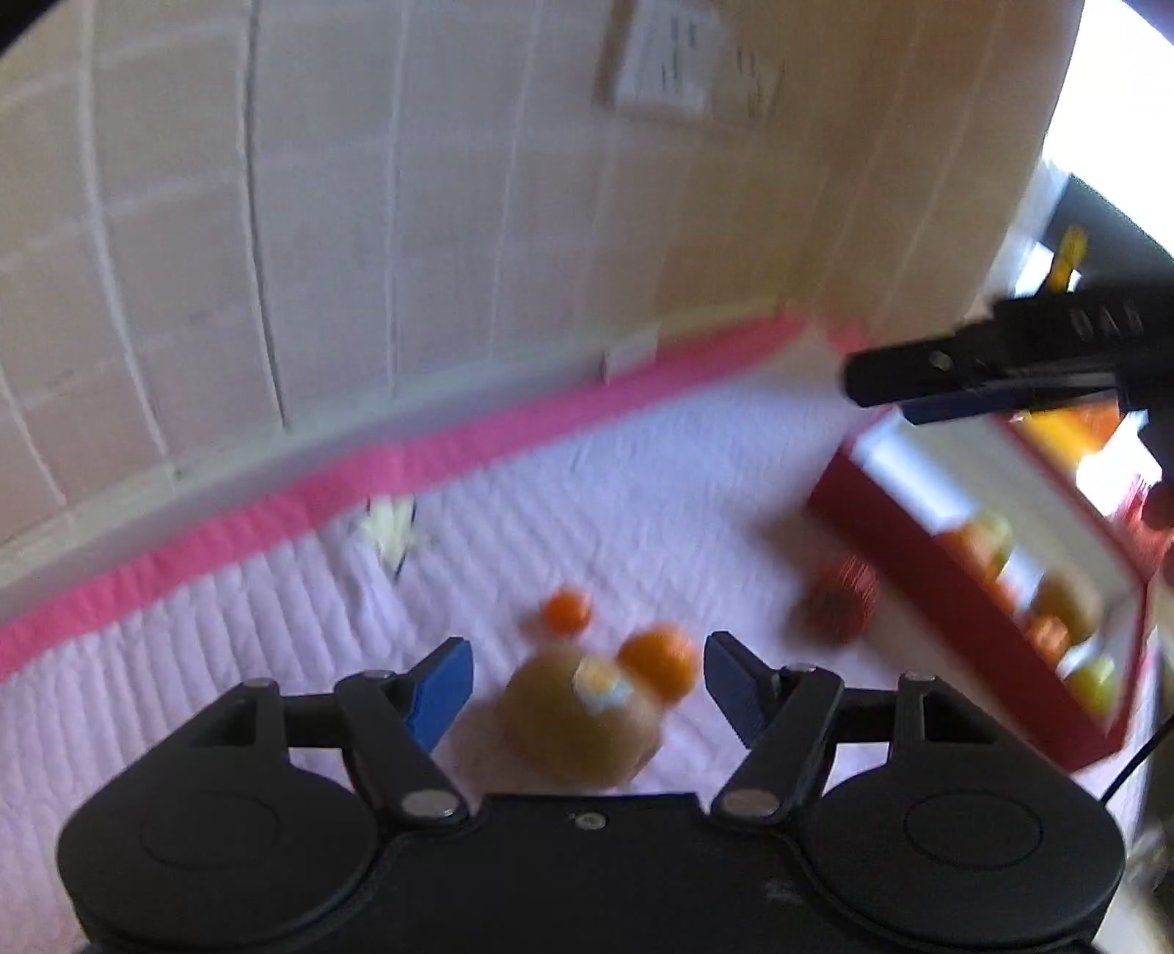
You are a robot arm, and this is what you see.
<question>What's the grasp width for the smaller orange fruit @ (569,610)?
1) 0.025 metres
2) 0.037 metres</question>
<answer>1)</answer>
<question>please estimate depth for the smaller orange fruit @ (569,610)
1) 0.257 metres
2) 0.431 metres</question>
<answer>1)</answer>
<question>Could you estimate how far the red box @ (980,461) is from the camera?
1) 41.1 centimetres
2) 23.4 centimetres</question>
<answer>1)</answer>
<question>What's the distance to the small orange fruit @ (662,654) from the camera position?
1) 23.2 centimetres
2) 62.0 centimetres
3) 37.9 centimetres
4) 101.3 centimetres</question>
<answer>1)</answer>
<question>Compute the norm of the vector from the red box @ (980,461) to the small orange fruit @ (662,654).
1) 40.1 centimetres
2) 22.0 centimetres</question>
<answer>1)</answer>
